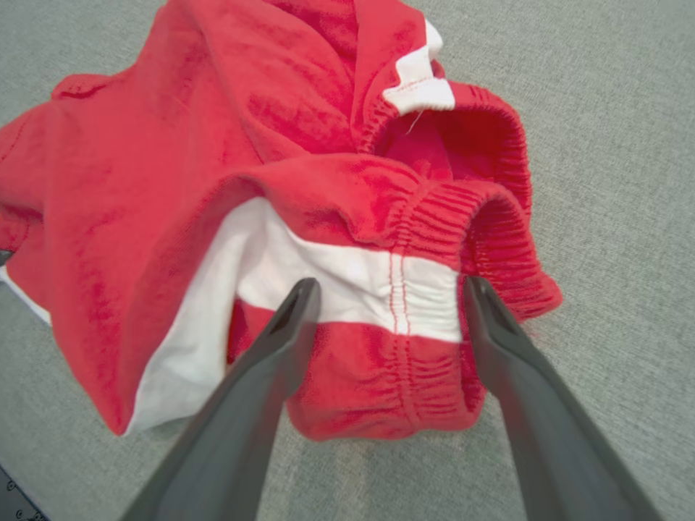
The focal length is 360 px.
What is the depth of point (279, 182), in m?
0.086
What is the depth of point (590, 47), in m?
0.200
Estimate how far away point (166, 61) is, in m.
0.155
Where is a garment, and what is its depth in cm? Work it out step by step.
Location: (327, 109)
Endpoints: (85, 389), (484, 90)
Span in the image = √((484 - 85)² + (389 - 90)²) = 499 px
Real span ≈ 17.7 cm
Distance from the camera = focal length × real span / span in the image = 360 × 17.7 / 499 = 12.8 cm
